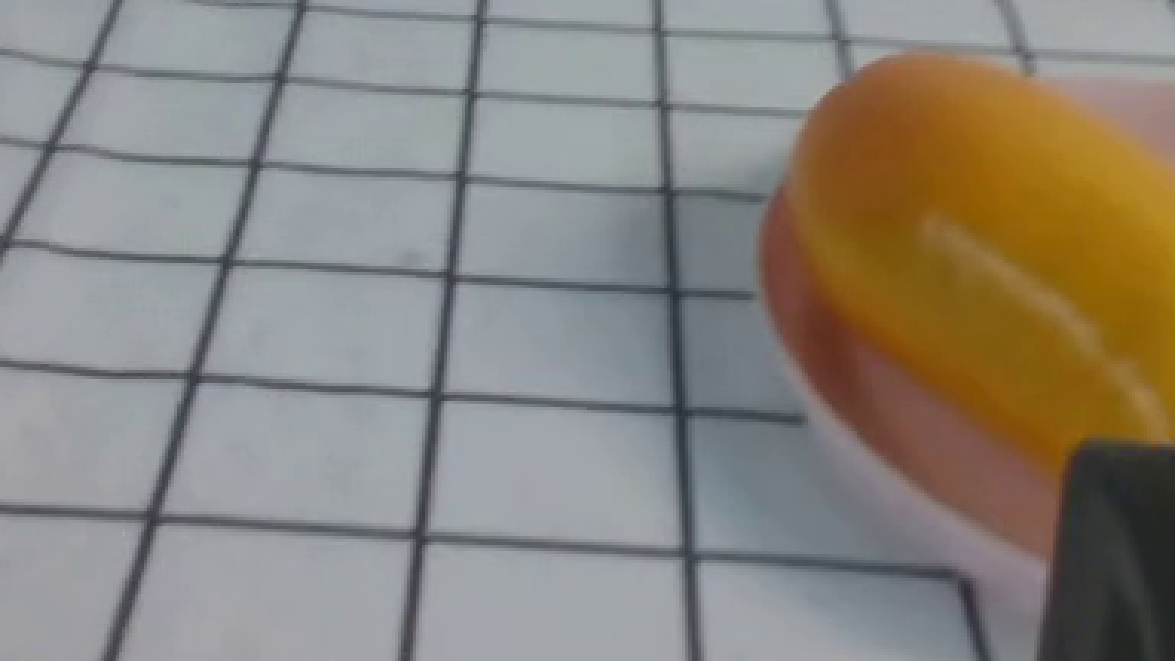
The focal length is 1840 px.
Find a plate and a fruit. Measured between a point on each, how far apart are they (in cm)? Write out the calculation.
Plate: pixel (947, 481), depth ≈ 33.7 cm
Fruit: pixel (1041, 270), depth ≈ 31.4 cm
Difference across the image ≈ 4.1 cm
Depth difference = 33.7 - 31.4 = 2.3 cm
Distance = √(difference across the image² + depth difference²) = √(4.1² + 2.3²) = 4.7 cm
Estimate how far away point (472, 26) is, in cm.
49.1
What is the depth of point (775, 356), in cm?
34.6
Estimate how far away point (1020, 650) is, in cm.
30.7
